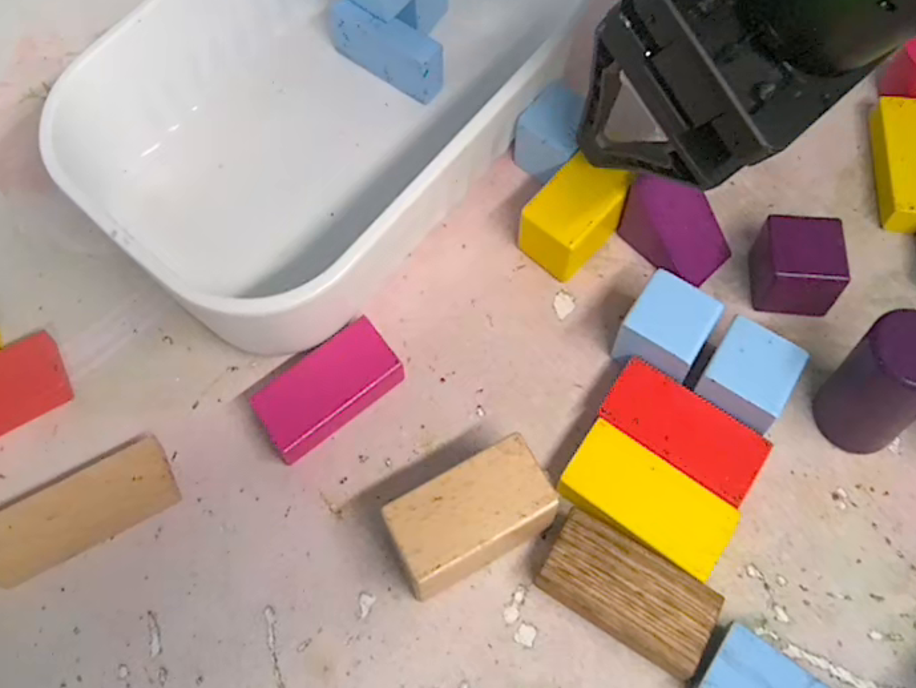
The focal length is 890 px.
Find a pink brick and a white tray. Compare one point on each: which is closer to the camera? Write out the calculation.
Pink brick: at (322, 391), depth ≈ 36.3 cm
White tray: at (251, 165), depth ≈ 43.3 cm
Depths: 36.3 < 43.3
Closer: pink brick
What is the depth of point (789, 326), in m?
0.375
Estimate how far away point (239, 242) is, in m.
0.412
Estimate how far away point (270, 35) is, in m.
0.469
